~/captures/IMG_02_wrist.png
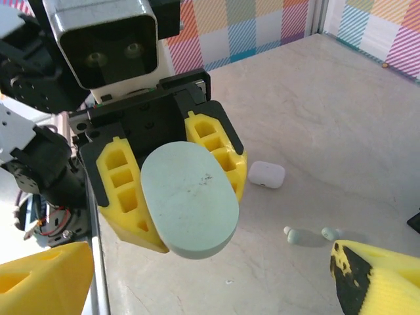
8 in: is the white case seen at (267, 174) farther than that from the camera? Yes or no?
Yes.
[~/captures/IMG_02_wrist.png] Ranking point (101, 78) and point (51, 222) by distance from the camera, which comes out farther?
That would be point (51, 222).
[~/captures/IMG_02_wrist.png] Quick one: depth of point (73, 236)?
16.7 in or so.
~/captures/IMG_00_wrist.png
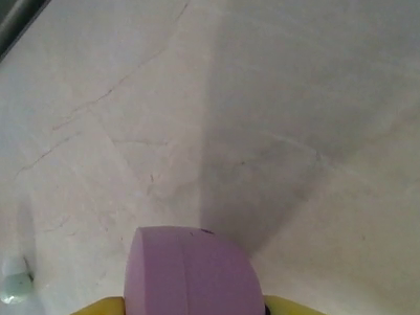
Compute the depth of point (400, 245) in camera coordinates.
It's about 3.5 in away.
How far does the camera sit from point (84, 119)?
The depth is 5.9 in.
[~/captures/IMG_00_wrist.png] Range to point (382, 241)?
It's 3.6 in away.
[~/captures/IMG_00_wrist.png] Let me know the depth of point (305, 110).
Close to 3.8 in.
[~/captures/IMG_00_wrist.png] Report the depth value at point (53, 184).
I'd estimate 7.0 in.
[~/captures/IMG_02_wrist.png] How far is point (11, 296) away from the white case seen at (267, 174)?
Close to 15.9 in.
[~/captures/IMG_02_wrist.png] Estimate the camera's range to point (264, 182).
Looks like 17.1 in.
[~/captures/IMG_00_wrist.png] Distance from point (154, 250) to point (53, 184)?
Roughly 4.4 in in a straight line.
